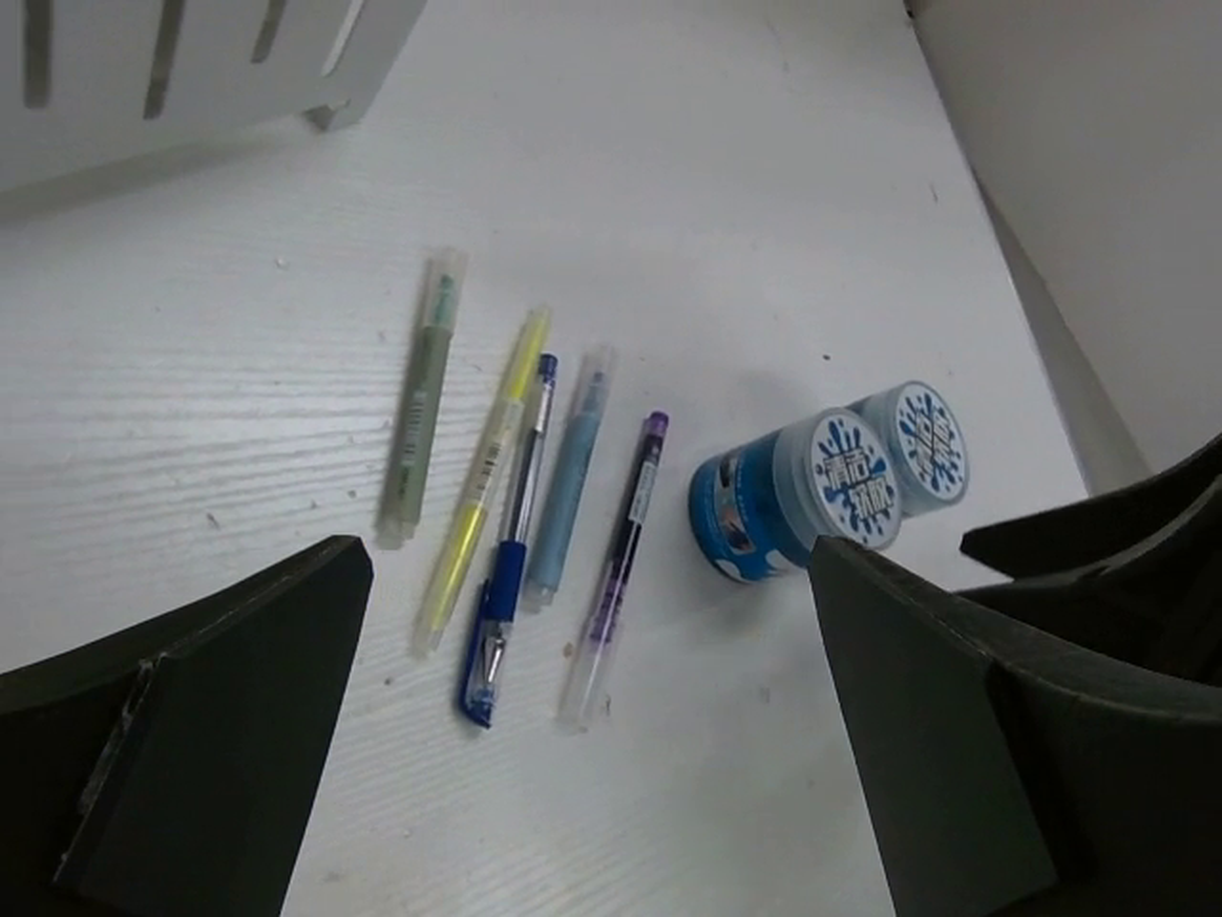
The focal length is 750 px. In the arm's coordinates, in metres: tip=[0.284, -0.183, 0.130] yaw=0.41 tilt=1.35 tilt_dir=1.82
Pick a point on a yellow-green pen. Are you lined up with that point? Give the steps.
Yellow-green pen: at (464, 533)
Going straight down, the gripper lands at: (376, 642)
Error right in the image ≈ 0.026 m
Error up in the image ≈ 0.041 m
Image right, in the arm's axes = (cos(yaw), sin(yaw)) = (cos(0.41), sin(0.41)) = (0.917, 0.399)
Image up, in the arm's axes = (-sin(yaw), cos(yaw)) = (-0.399, 0.917)
Move = error right × image right + error up × image up = 0.026 × (0.917, 0.399) + 0.041 × (-0.399, 0.917) = (0.007, 0.048) m
Target = tip + move = (0.284, -0.183) + (0.007, 0.048) = (0.291, -0.135) m
Length of the move = √(0.007² + 0.048²) = 0.049 m
Lined up (within 0.02 m)? 0.049 ≥ 0.02, so no
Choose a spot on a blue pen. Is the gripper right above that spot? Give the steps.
Blue pen: at (554, 535)
Going straight down, the gripper lands at: (376, 642)
Error right in the image ≈ 0.063 m
Error up in the image ≈ 0.047 m
Image right, in the arm's axes = (cos(yaw), sin(yaw)) = (cos(0.41), sin(0.41)) = (0.917, 0.399)
Image up, in the arm's axes = (-sin(yaw), cos(yaw)) = (-0.399, 0.917)
Move = error right × image right + error up × image up = 0.063 × (0.917, 0.399) + 0.047 × (-0.399, 0.917) = (0.039, 0.068) m
Target = tip + move = (0.284, -0.183) + (0.039, 0.068) = (0.323, -0.115) m
Length of the move = √(0.039² + 0.068²) = 0.078 m
Lined up (within 0.02 m)? 0.078 ≥ 0.02, so no
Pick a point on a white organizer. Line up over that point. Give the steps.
White organizer: at (107, 81)
Going straight down, the gripper lands at: (376, 642)
Error right in the image ≈ -0.104 m
Error up in the image ≈ 0.119 m
Image right, in the arm's axes = (cos(yaw), sin(yaw)) = (cos(0.41), sin(0.41)) = (0.917, 0.399)
Image up, in the arm's axes = (-sin(yaw), cos(yaw)) = (-0.399, 0.917)
Move = error right × image right + error up × image up = -0.104 × (0.917, 0.399) + 0.119 × (-0.399, 0.917) = (-0.143, 0.068) m
Target = tip + move = (0.284, -0.183) + (-0.143, 0.068) = (0.141, -0.115) m
Length of the move = √((-0.143)² + 0.068²) = 0.158 m
Lined up before the move (within 0.02 m)? 0.158 ≥ 0.02, so no
